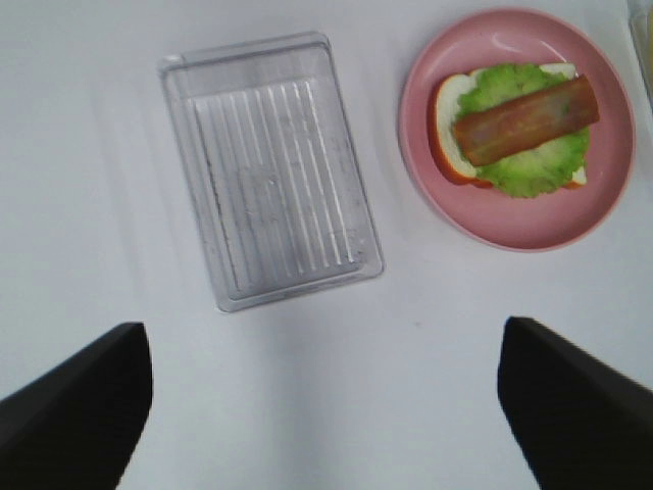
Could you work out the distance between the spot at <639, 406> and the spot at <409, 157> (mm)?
That's roughly 349 mm.
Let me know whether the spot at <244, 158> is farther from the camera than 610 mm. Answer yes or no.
No
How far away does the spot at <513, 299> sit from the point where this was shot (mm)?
448 mm from the camera.
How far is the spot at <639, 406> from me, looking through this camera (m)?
The depth is 0.080 m.
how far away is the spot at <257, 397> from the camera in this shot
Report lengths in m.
Around 0.413 m.
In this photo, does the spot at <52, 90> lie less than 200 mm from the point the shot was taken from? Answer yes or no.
No
